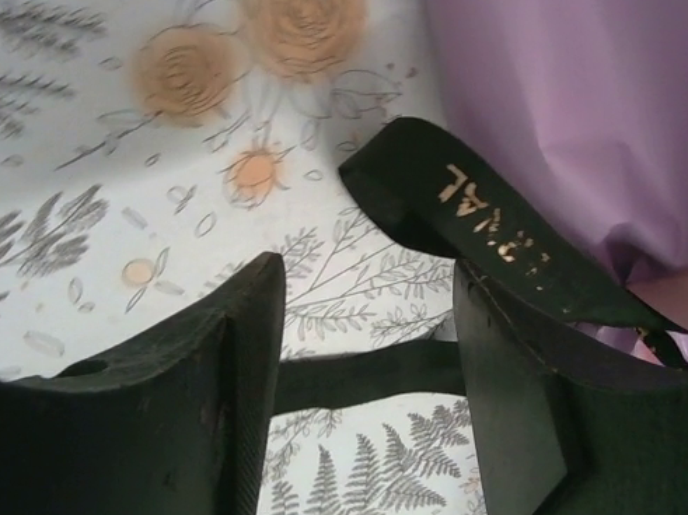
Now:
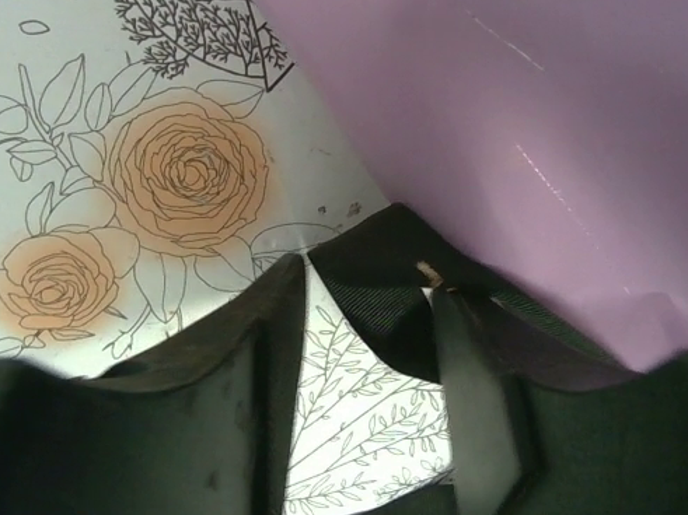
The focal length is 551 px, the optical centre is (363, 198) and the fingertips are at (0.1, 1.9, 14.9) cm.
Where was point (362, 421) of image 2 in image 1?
[377, 257]
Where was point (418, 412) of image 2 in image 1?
[418, 259]
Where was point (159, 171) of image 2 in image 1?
out of view
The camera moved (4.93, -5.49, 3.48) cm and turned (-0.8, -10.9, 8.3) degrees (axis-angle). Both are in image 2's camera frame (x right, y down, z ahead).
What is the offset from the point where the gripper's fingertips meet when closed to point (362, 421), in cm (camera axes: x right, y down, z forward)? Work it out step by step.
Same point in image 1: (377, 257)
Lens distortion: small
With the camera's turn undone = (377, 257) rotated by (0.8, 10.9, -8.3) degrees = (491, 240)
Disparity in y = 240 - 421 = -181 px
Pixels from centre = 240 - 198 = 42 px
Depth = (focal length * move down - pixels from centre * move ahead) / disparity = (551 * (-5.49) - 42 * 3.48) / (-181) = (-3024.99 - 146.16) / (-181) = -3171.15 / (-181) = 17.5 cm
Right of the camera = (x - centre x) * depth / focal length = (362 - 363) * 17.5 / 551 = 0.0 cm
Down from the camera = (y - centre y) * depth / focal length = (421 - 198) * 17.5 / 551 = 7.1 cm
Offset = (right, down, depth) - fingertips = (0.0, 7.1, 17.5) - (0.1, 1.9, 14.9) = (-0.1, 5.2, 2.6) cm
If I closed now, would that point be between the fingertips? no
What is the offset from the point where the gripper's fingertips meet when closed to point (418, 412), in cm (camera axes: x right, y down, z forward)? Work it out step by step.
Same point in image 1: (418, 259)
Lens distortion: small
With the camera's turn undone = (418, 259) rotated by (0.8, 10.9, -8.3) degrees = (535, 237)
Disparity in y = 237 - 412 = -175 px
Pixels from centre = 237 - 198 = 39 px
Depth = (focal length * move down - pixels from centre * move ahead) / disparity = (551 * (-5.49) - 39 * 3.48) / (-175) = (-3024.99 - 135.72) / (-175) = -3160.71 / (-175) = 18.1 cm
Right of the camera = (x - centre x) * depth / focal length = (418 - 363) * 18.1 / 551 = 1.8 cm
Down from the camera = (y - centre y) * depth / focal length = (412 - 198) * 18.1 / 551 = 7.0 cm
Offset = (right, down, depth) - fingertips = (1.8, 7.0, 18.1) - (0.1, 1.9, 14.9) = (1.7, 5.1, 3.2) cm
If I closed now, would that point be between the fingertips? no
